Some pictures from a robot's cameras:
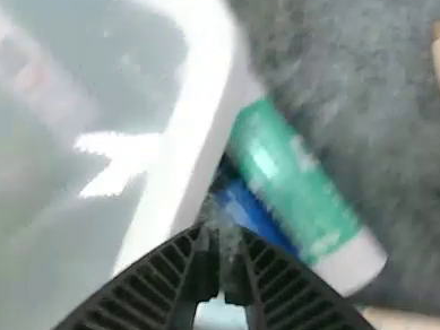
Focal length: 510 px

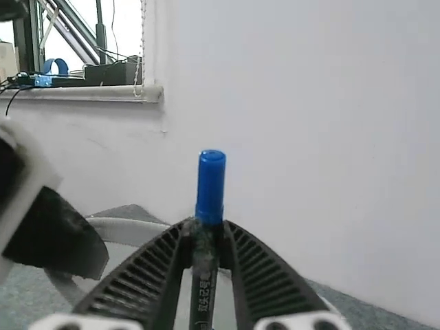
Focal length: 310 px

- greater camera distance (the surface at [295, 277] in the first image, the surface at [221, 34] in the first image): surface at [221, 34] in the first image
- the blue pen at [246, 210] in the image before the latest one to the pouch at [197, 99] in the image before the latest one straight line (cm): 3.9
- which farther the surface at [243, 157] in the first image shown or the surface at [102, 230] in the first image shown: surface at [102, 230] in the first image shown
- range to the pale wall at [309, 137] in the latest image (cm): 46.0
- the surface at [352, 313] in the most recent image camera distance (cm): 42.9
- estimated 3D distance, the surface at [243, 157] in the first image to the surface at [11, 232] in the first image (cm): 8.7
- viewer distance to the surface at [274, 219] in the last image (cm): 53.3
